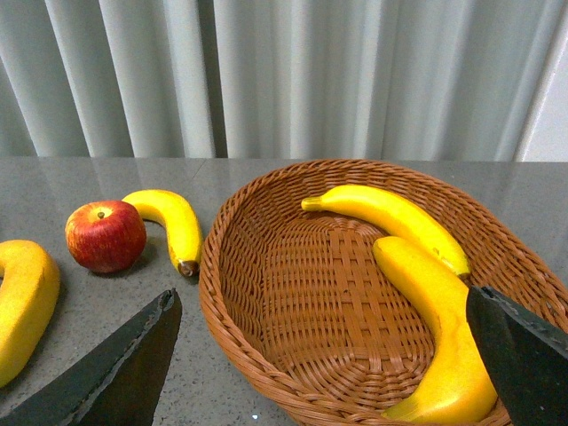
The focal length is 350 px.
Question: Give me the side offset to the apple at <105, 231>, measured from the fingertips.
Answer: left: 17.6 centimeters

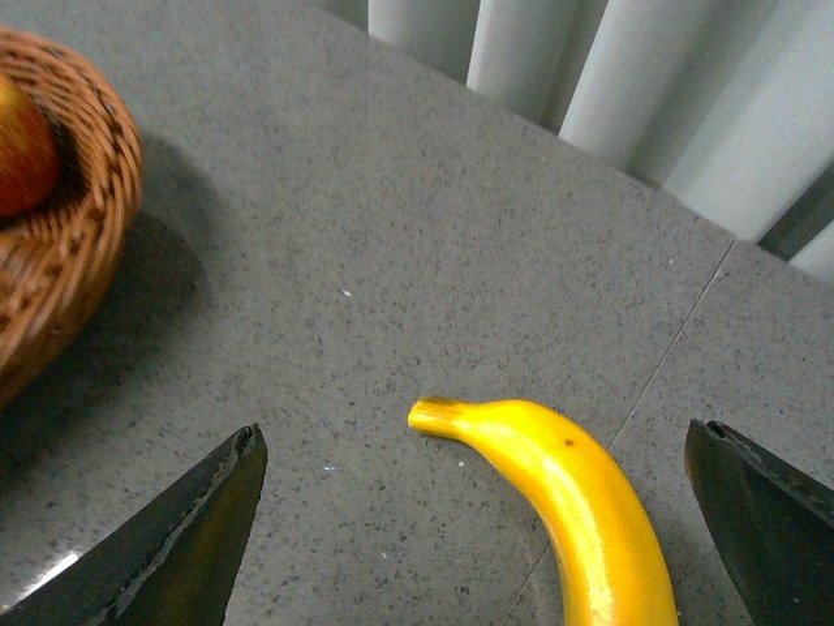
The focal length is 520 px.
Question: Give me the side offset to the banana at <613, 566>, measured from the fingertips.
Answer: right: 6.0 centimeters

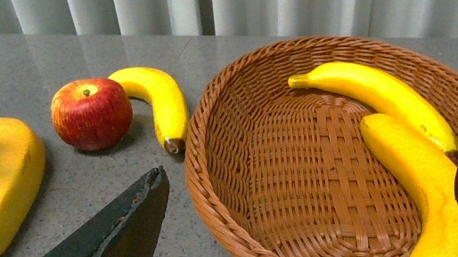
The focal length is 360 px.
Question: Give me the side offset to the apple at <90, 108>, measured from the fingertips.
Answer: left: 17.7 centimeters

